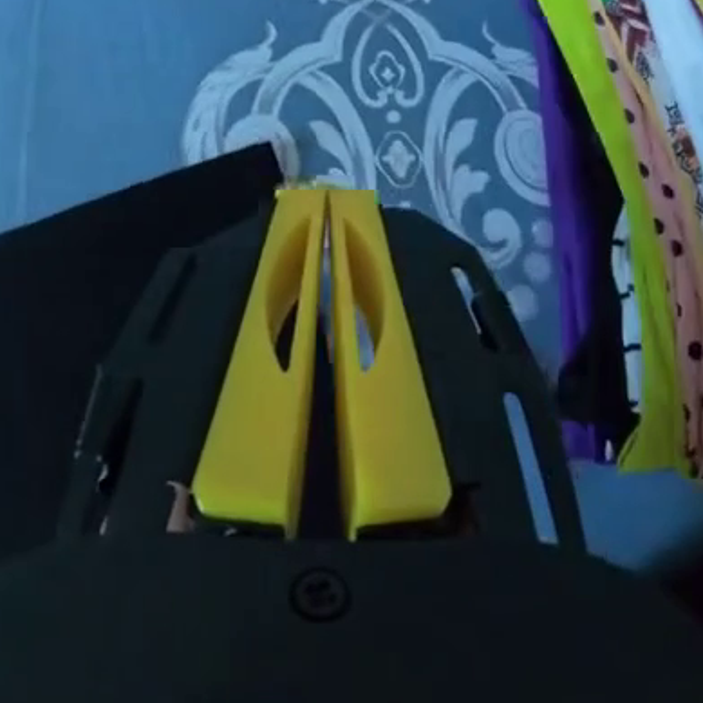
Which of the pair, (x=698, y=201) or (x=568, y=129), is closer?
(x=698, y=201)

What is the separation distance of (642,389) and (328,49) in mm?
298

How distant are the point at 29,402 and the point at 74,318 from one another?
0.233ft

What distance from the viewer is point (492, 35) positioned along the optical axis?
32.3 cm

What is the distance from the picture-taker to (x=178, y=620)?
0.051 meters

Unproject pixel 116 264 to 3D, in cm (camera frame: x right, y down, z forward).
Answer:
(-16.0, -5.3, 32.1)

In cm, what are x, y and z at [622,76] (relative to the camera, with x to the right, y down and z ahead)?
(14.2, -13.0, 21.2)

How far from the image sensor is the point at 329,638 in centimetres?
5.2

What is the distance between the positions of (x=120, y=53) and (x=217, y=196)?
0.145 meters

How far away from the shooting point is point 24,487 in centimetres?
32.5

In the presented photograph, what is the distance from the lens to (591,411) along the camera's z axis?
0.880ft

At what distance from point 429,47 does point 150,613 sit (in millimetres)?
375

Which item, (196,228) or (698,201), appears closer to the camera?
(698,201)

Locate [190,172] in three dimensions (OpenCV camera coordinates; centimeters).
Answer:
(-11.1, -11.9, 32.0)

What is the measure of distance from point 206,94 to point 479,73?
0.202 meters

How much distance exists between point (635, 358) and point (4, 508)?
41.9 centimetres

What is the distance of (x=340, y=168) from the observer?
0.325 meters

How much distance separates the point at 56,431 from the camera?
32.4 centimetres

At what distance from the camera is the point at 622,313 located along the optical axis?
0.807 feet

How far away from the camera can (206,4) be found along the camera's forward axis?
0.311 meters
